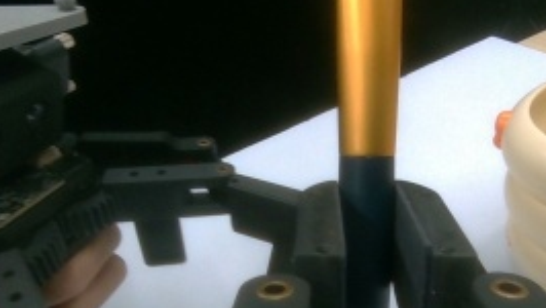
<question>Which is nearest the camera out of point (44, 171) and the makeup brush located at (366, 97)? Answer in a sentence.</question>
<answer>Between point (44, 171) and the makeup brush located at (366, 97), the one more in the foreground is the makeup brush located at (366, 97).</answer>
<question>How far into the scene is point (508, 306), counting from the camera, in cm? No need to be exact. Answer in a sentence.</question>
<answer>From the lens, point (508, 306) is about 6 cm away.</answer>
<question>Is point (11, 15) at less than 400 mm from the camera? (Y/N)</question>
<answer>Y</answer>
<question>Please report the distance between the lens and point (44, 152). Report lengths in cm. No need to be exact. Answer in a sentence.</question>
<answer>Point (44, 152) lies at roughly 18 cm from the camera.</answer>
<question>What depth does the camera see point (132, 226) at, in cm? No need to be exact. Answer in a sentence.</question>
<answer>Measured from the camera, point (132, 226) is 44 cm away.</answer>
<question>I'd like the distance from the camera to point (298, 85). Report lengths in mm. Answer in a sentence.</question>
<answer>The range from the camera to point (298, 85) is 709 mm.</answer>
